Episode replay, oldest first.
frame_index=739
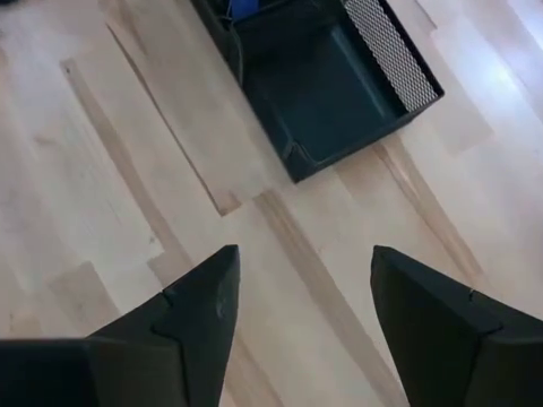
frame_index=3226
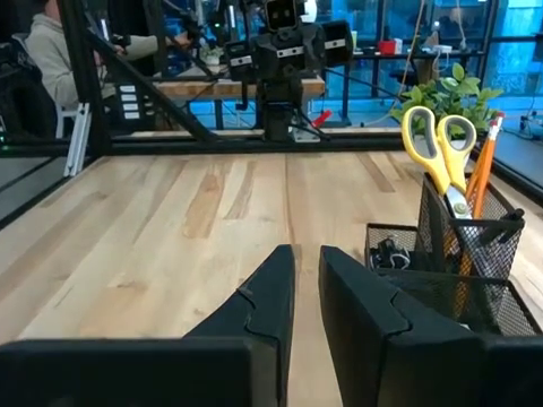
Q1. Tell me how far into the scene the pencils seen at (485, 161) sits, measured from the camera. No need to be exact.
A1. About 33 centimeters.

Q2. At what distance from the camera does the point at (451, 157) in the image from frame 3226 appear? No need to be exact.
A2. Its depth is about 34 centimeters.

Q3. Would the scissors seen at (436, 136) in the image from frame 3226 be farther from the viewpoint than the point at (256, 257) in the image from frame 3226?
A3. No

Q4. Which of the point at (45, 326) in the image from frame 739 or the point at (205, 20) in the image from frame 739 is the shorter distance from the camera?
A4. The point at (45, 326) in the image from frame 739 is closer to the camera.

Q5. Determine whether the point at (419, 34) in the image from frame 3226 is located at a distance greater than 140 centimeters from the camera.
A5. Yes

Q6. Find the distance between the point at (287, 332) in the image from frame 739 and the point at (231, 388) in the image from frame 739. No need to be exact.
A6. About 5 centimeters apart.

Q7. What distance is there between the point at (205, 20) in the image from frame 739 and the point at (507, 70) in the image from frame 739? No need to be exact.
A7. I get 25 centimeters.

